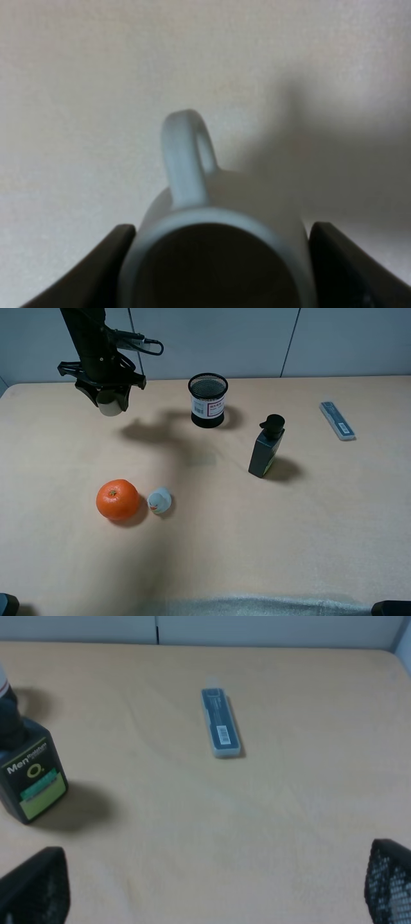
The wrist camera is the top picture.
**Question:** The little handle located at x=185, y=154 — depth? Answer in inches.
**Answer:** 3.6 in

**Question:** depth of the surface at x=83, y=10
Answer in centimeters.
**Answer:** 17.3 cm

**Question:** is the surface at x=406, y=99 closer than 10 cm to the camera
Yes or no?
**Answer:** no

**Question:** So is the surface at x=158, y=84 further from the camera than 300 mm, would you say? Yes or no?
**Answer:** no

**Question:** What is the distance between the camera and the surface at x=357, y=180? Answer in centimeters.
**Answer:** 18.7 cm

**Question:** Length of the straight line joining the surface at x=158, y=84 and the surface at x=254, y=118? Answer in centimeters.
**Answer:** 4.7 cm

